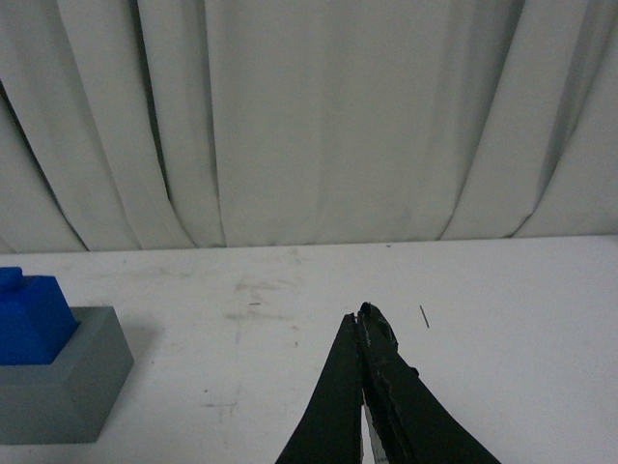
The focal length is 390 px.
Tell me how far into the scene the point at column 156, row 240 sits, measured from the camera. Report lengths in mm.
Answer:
581 millimeters
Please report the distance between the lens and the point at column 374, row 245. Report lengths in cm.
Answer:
59.8 centimeters
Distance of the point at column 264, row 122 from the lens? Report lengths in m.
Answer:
0.464 meters
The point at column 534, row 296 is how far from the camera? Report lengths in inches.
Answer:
19.4 inches
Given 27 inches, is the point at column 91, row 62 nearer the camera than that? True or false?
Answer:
true
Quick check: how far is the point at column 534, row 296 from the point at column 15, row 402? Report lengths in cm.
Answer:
55.9 centimeters
